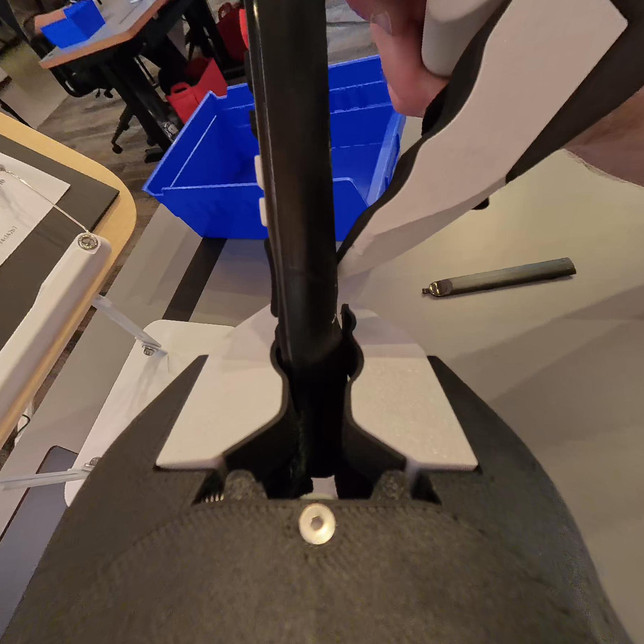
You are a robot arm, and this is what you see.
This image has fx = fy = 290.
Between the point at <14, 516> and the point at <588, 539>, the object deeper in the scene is the point at <14, 516>.
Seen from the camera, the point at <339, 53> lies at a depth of 2.262 m.
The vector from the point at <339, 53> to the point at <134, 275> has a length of 2.712 m.
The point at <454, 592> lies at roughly 0.042 m from the camera.
